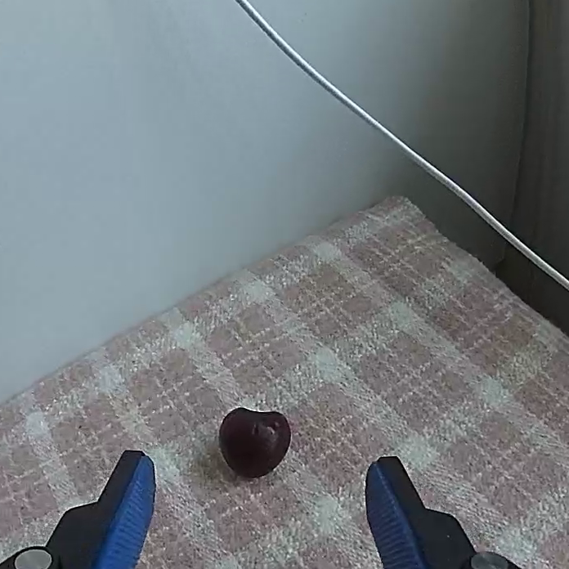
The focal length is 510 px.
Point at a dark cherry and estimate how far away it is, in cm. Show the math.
Position in the image: (253, 440)
Opposite edges: (219, 440), (287, 448)
Span in pixels = √((287 − 219)² + (448 − 440)²) = 68 px
Actual span ≈ 2.3 cm
Depth = focal length × actual span / span in pixels = 510 × 2.3 / 68 = 17.2 cm
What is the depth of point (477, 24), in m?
0.222
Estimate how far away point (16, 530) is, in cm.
16.2
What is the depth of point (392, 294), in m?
0.206
